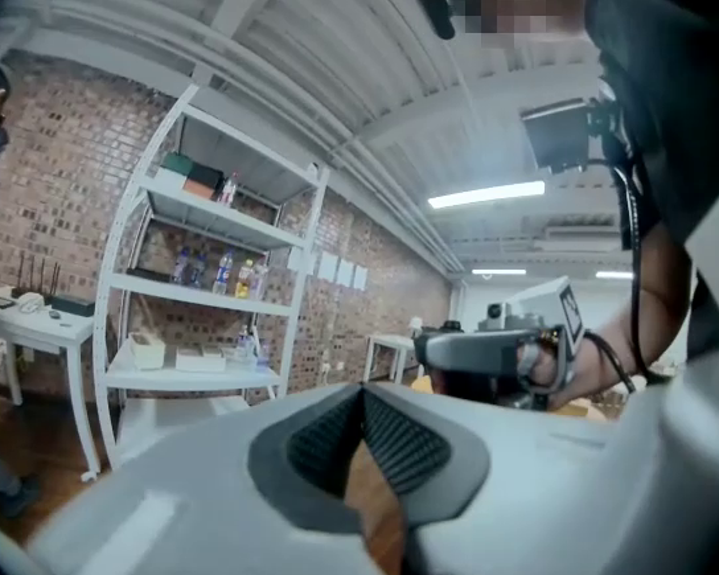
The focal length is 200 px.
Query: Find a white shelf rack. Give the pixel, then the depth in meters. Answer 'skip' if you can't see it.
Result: [208, 295], 0.76 m
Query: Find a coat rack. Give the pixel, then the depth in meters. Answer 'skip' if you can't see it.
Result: skip
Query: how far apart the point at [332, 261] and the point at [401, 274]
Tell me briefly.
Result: My estimate is 1.53 m.
